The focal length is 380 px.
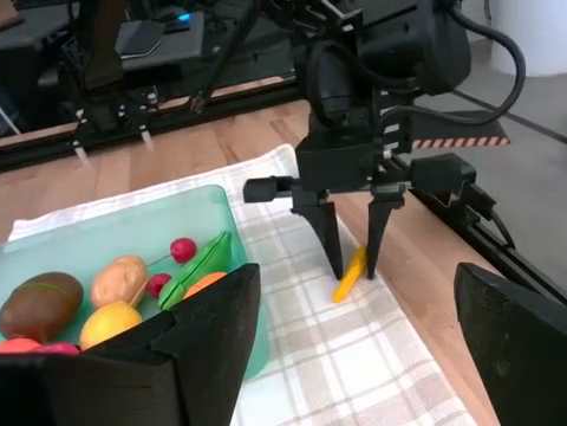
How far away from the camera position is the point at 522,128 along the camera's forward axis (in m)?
2.294

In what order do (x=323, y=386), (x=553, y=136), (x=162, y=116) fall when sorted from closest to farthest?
(x=323, y=386), (x=162, y=116), (x=553, y=136)

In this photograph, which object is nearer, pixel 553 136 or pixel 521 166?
pixel 521 166

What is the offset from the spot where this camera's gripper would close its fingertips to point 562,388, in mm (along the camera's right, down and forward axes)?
(26, 10, -48)

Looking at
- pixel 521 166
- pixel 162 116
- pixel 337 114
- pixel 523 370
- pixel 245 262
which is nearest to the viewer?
pixel 523 370

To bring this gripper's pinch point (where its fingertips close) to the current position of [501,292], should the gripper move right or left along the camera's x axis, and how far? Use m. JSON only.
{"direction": "right", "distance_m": 0.026}

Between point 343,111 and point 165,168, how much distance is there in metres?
0.366

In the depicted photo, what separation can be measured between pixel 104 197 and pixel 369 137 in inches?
16.25

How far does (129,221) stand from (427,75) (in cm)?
30.0

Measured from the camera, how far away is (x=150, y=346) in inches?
2.53

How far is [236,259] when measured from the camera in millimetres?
386

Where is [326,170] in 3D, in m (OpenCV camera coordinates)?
(0.032, -0.031, 0.280)

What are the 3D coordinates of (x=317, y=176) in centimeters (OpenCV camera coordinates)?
(2.6, -2.7, 28.4)

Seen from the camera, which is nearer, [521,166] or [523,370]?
[523,370]

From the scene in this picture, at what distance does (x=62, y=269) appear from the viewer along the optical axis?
0.390 metres

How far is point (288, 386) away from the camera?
27.2 cm

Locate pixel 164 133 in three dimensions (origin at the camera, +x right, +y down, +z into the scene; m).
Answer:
(-0.209, -0.142, 0.709)

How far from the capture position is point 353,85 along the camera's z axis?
0.990ft

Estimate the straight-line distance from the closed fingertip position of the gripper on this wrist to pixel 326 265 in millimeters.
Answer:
257

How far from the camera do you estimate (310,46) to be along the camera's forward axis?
305 millimetres

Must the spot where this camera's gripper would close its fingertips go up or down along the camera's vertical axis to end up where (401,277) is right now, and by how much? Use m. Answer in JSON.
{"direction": "down", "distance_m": 0.039}

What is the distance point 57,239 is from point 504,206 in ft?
5.994

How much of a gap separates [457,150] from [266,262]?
6.940 feet

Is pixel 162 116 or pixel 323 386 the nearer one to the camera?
pixel 323 386

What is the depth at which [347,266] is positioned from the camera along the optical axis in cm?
35.5

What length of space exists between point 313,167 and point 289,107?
0.477m

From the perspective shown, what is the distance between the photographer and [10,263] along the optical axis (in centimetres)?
37.5
